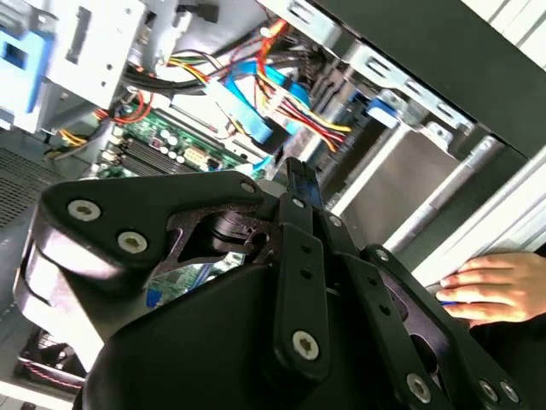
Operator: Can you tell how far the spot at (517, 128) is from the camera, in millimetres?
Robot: 181 mm
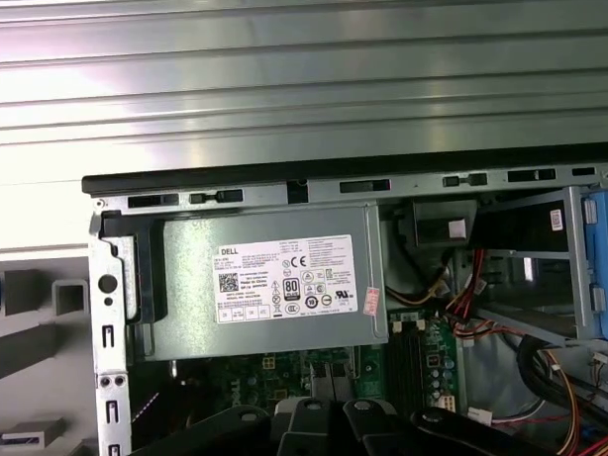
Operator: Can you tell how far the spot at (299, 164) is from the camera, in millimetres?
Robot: 208 mm
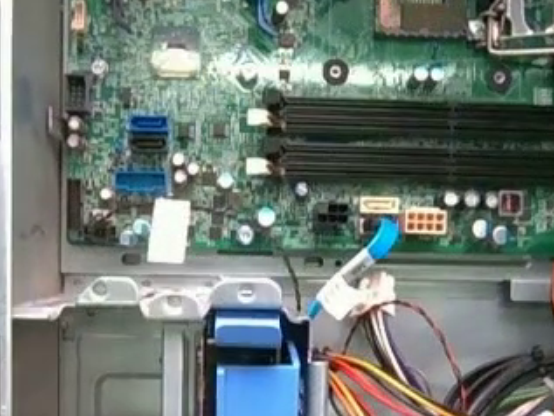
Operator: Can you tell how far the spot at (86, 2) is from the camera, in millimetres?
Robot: 314 mm
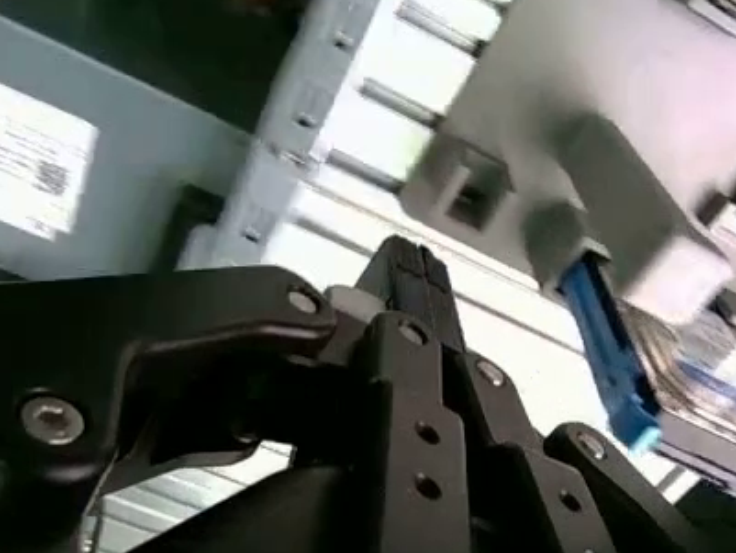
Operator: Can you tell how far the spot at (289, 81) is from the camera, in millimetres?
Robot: 189 mm
